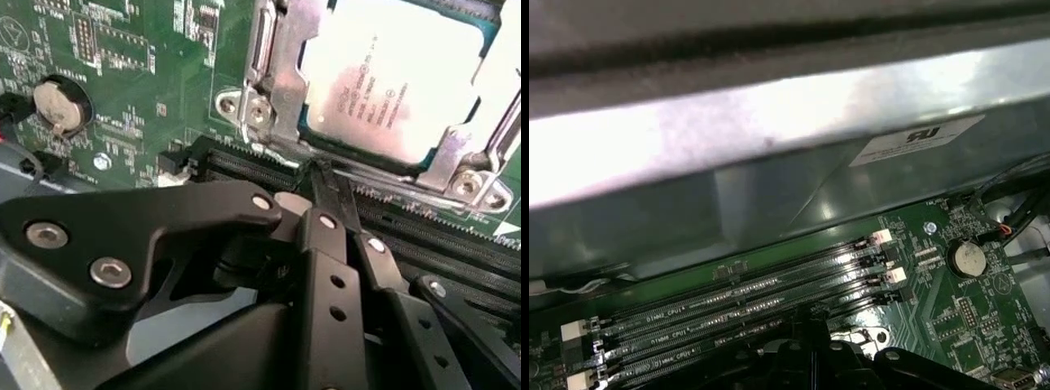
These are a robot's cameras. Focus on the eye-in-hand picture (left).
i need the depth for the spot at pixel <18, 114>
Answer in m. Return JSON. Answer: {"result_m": 0.184}
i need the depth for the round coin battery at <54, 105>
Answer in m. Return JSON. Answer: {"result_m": 0.177}
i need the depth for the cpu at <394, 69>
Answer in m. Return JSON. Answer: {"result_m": 0.121}
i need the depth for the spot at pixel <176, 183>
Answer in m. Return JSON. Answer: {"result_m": 0.163}
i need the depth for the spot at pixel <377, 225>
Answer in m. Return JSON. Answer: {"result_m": 0.159}
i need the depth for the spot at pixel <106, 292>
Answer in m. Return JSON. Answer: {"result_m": 0.070}
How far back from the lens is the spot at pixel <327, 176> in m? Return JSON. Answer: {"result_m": 0.150}
